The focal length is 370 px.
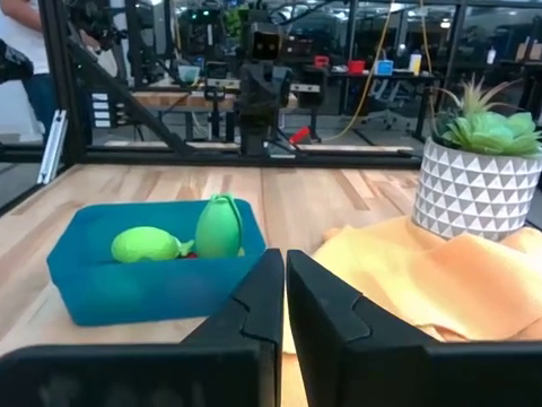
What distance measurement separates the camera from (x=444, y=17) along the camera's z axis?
161.41 inches

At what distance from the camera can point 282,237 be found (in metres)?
0.484

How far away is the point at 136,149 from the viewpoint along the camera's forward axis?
77.6cm

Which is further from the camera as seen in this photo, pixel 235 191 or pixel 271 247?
pixel 235 191

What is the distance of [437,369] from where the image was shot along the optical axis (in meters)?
0.036

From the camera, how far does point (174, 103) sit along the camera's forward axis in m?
1.706

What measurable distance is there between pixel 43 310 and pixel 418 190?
0.460 metres

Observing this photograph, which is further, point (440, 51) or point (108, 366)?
point (440, 51)

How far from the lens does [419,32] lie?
13.717ft

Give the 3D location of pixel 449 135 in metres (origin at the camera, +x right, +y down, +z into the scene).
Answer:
(0.215, -0.082, 0.449)

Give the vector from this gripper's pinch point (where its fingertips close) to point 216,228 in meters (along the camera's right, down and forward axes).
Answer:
(-0.061, 0.007, 0.255)

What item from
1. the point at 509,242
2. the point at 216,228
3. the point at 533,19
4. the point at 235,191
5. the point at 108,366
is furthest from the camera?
the point at 533,19

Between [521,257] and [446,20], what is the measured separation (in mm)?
4627

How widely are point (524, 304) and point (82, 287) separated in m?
0.372

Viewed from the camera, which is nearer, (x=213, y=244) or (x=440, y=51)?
(x=213, y=244)

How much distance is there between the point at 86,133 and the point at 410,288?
0.660 metres

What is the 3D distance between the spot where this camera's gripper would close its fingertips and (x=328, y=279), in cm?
2.6

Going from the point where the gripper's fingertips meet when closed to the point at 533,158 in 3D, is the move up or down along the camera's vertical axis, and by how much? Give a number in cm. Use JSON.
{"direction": "up", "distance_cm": 6.7}

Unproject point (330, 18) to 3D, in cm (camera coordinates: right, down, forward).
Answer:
(63.9, -200.3, 399.3)

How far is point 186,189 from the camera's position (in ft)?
2.055

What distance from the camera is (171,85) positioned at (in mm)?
1920

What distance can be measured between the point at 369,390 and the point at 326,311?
20mm

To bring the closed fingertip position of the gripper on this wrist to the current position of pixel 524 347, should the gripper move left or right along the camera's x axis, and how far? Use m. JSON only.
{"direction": "right", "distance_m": 0.019}

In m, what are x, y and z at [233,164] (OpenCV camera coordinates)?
(-0.077, -0.079, 0.743)

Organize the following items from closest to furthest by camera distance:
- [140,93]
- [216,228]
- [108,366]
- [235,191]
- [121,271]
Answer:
[108,366], [121,271], [216,228], [235,191], [140,93]

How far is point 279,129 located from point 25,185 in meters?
0.477

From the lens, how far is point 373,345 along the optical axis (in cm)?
5.7
